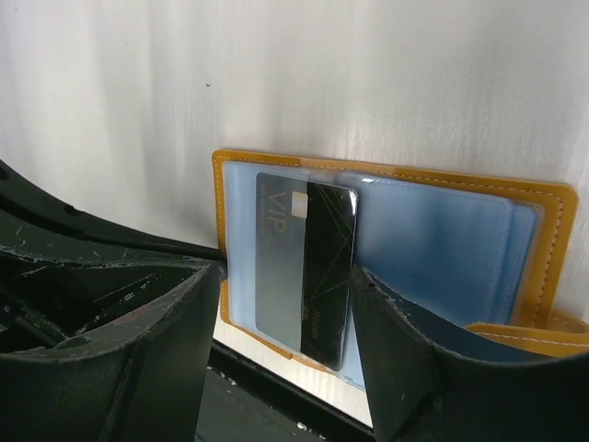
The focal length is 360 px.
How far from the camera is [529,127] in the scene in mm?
113

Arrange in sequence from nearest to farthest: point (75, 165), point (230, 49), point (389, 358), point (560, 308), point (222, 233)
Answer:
point (389, 358), point (560, 308), point (230, 49), point (222, 233), point (75, 165)

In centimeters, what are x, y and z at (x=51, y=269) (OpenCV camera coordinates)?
(-10.8, 2.0, 15.8)

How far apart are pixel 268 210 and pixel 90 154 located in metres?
0.198

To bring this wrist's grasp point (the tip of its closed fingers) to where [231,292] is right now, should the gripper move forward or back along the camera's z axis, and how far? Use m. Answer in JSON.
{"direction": "forward", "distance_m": 0.053}

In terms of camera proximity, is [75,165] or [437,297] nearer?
[437,297]

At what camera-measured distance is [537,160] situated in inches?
4.47

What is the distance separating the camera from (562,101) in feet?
0.351

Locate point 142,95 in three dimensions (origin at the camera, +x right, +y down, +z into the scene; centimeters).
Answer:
(-9.9, -8.3, 23.2)

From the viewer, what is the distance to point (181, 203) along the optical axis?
22.8 cm

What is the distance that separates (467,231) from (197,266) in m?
0.131

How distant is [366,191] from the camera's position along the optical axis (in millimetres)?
142

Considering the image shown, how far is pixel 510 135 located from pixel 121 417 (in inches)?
5.13

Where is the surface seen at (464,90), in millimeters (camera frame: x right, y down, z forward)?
(58, -45, 122)

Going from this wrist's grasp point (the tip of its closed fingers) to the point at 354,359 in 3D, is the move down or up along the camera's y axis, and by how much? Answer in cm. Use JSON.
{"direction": "down", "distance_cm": 4.0}

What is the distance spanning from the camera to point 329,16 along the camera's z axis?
14.5 centimetres

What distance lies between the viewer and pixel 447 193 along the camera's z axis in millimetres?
125

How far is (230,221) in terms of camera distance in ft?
0.621

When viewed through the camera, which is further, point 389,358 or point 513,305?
point 513,305

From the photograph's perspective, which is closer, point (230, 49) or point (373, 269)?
point (373, 269)

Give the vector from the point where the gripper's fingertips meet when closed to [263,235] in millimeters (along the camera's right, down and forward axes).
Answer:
(-11, -15, 28)

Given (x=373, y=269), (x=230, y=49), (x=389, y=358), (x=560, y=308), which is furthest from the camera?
(x=230, y=49)

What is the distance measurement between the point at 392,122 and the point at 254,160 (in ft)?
0.237

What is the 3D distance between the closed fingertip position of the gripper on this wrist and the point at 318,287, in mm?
21

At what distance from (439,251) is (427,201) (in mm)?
19

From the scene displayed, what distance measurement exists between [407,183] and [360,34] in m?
0.061

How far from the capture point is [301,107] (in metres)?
0.162
